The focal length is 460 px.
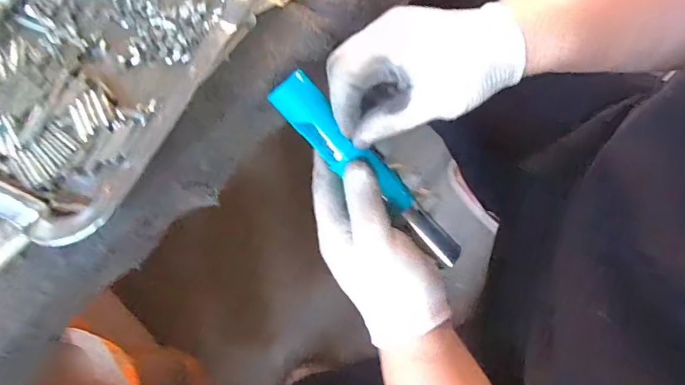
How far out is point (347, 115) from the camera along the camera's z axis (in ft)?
0.917

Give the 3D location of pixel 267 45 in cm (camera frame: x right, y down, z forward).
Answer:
(-5.2, -10.2, 31.4)

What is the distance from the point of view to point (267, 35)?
0.315 m

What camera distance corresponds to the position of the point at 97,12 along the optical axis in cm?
32.8

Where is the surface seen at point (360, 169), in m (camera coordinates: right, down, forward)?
(0.012, -0.015, 0.297)

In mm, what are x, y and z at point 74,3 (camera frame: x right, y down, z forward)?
(-192, -136, 331)

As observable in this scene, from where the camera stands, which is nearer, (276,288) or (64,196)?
(64,196)

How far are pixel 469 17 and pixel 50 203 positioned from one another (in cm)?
27.9

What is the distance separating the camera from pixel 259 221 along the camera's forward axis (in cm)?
97.9

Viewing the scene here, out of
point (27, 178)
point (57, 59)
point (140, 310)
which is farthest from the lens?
point (140, 310)

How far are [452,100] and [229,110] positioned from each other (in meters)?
0.147

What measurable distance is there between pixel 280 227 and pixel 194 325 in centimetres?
25.3

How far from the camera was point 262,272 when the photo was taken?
0.952 m

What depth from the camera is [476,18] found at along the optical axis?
10.96 inches

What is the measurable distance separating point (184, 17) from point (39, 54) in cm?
9.9

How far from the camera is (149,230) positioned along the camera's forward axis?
0.313 metres

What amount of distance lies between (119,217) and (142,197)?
0.017 m

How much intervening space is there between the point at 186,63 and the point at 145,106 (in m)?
0.040

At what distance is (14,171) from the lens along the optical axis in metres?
0.286

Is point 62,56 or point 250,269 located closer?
point 62,56

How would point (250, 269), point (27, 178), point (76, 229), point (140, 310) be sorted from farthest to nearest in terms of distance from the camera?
point (250, 269)
point (140, 310)
point (27, 178)
point (76, 229)

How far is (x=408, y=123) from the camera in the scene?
28.2cm
